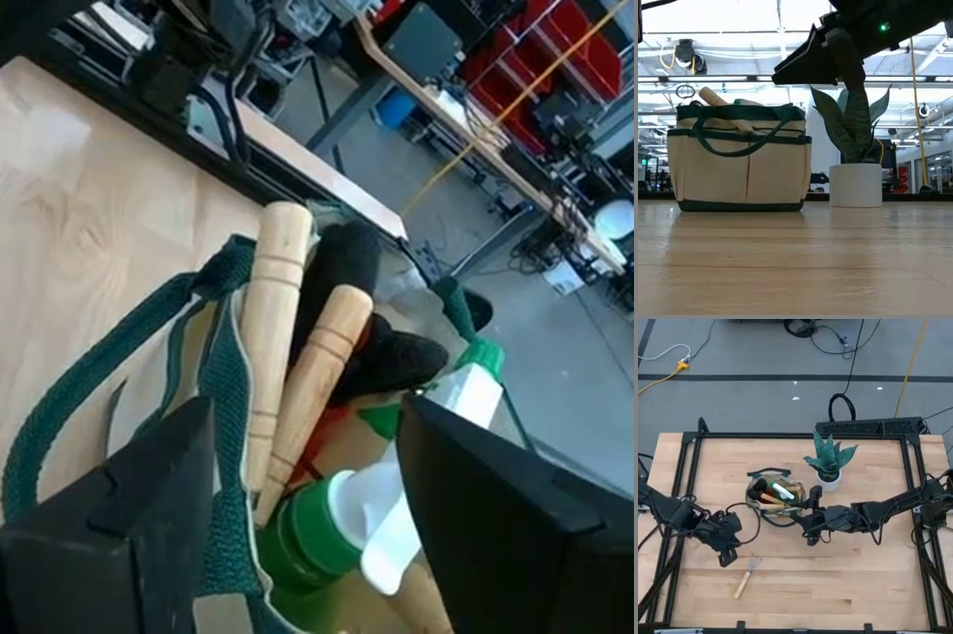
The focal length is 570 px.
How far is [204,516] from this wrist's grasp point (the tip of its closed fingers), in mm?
27

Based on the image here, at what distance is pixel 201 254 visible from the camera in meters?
0.423

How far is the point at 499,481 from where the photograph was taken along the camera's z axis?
0.240 feet

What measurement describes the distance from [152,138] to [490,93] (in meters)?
4.458

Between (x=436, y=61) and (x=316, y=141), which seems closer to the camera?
(x=436, y=61)

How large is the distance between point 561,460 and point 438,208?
6.377ft

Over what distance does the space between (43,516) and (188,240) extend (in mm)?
377

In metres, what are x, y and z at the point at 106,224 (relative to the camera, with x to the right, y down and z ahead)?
(-0.141, -0.062, 0.368)

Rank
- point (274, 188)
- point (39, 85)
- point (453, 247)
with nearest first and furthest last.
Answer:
1. point (39, 85)
2. point (274, 188)
3. point (453, 247)

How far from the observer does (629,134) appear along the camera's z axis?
4.941 meters

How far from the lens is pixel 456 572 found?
3.34 inches

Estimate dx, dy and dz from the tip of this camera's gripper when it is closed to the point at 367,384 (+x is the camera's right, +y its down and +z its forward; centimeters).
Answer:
(2.1, 0.6, 10.7)

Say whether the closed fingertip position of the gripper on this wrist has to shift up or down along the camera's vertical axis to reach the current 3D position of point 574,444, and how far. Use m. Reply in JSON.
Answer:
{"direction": "down", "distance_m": 0.644}

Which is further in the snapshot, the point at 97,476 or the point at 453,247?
the point at 453,247

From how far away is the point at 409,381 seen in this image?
210 mm

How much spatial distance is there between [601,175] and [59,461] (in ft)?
15.532

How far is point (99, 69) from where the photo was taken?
0.439 m

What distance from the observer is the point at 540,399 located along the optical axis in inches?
125.05

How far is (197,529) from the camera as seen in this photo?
87 mm

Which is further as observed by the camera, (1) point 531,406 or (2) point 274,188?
(1) point 531,406

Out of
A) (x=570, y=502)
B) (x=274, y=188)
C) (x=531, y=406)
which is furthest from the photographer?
(x=531, y=406)

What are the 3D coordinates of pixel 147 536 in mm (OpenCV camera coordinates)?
(-19, 24, 61)

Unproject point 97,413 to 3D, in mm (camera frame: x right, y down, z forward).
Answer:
(-112, 49, 280)

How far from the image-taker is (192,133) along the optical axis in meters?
0.480

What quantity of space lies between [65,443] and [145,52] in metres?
0.336

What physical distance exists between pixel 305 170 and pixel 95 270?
1.173 feet

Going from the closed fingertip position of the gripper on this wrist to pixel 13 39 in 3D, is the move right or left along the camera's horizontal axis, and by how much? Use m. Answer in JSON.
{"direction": "left", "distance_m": 0.115}
